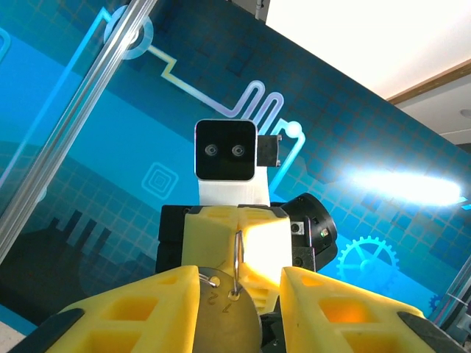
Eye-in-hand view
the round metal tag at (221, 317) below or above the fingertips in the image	Below
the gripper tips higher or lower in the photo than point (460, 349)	Higher
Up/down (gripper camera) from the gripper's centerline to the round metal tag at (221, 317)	Down
